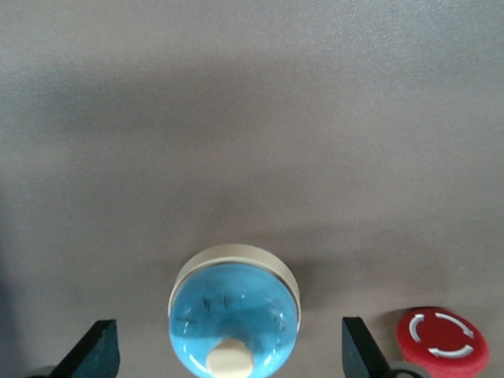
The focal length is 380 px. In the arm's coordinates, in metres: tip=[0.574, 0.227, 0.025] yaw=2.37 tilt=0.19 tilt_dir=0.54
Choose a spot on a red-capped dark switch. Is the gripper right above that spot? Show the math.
Red-capped dark switch: pixel (437, 340)
Going straight down, the gripper lands at: (229, 325)
Gap right in the picture ≈ 0.094 m
Gap up in the picture ≈ -0.015 m
Picture right, in the arm's axes = (cos(yaw), sin(yaw)) = (cos(2.37), sin(2.37)) = (-0.717, 0.697)
Picture up, in the arm's axes = (-sin(yaw), cos(yaw)) = (-0.697, -0.717)
Move = gap right × picture right + gap up × picture up = 0.094 × (-0.717, 0.697) + (-0.015) × (-0.697, -0.717) = (-0.057, 0.076) m
New position = tip + move = (0.574, 0.227) + (-0.057, 0.076) = (0.517, 0.303) m
Length of the move = √((-0.057)² + 0.076²) = 0.095 m
Lined up (within 0.02 m)? 0.095 ≥ 0.02, so no
